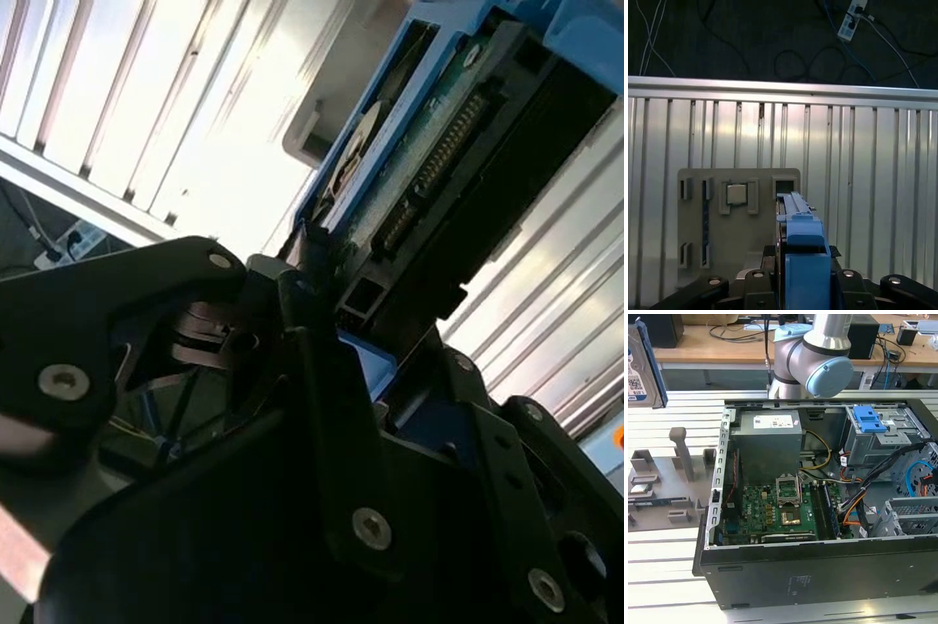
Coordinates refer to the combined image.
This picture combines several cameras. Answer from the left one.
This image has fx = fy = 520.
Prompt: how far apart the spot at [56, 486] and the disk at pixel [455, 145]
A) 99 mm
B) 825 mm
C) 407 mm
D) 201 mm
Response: A

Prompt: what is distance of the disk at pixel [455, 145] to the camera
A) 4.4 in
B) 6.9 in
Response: A

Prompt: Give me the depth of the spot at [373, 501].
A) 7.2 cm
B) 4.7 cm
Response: A

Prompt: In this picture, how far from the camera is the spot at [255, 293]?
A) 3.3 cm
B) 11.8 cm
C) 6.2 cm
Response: B

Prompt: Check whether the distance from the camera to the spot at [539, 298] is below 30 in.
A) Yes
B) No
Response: A

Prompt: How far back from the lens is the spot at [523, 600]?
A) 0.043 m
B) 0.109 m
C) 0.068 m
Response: C

